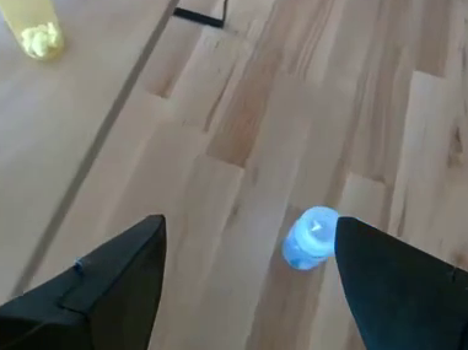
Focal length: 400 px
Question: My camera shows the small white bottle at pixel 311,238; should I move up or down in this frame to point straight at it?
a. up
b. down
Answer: b.

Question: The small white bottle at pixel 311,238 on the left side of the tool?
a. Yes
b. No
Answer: b.

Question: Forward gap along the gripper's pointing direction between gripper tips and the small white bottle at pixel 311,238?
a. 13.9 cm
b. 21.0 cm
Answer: a.

